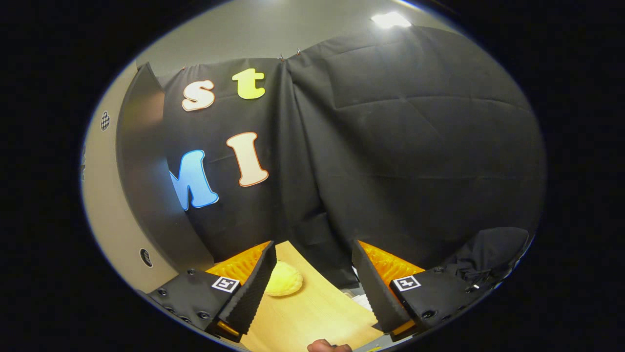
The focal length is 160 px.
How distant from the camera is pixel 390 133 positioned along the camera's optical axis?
19.56 inches

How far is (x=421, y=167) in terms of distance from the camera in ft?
1.49

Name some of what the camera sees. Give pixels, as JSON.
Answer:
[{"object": "wooden table", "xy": [312, 313]}]

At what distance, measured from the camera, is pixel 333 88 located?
23.29 inches

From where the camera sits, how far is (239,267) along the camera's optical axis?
0.09 meters

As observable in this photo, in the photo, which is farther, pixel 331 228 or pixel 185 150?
pixel 331 228

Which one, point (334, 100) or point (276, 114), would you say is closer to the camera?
point (334, 100)

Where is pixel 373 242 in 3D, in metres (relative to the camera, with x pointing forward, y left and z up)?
(0.634, -0.282, -0.330)

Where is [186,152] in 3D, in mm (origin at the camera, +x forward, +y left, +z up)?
(491, 541, 132)

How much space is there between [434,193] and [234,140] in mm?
889

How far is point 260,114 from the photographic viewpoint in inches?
29.29

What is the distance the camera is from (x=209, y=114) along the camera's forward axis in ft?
1.78

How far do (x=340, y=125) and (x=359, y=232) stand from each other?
1.819 feet

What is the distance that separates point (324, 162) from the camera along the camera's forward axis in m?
0.71

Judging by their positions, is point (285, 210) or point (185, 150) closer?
point (185, 150)

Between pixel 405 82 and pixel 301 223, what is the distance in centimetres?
91.8

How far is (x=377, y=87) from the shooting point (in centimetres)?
46.8

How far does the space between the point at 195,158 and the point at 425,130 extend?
90.4 centimetres
